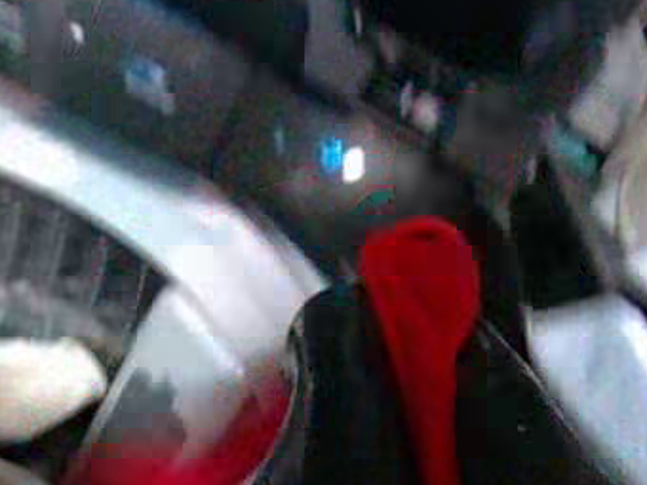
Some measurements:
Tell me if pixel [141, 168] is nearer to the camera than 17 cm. no
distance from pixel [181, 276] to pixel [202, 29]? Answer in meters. 0.139 m
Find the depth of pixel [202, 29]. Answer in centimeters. 36.4 cm
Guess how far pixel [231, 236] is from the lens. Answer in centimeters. 41.9 cm
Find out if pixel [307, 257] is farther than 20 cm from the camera yes
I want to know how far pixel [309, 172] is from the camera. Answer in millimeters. 391 mm
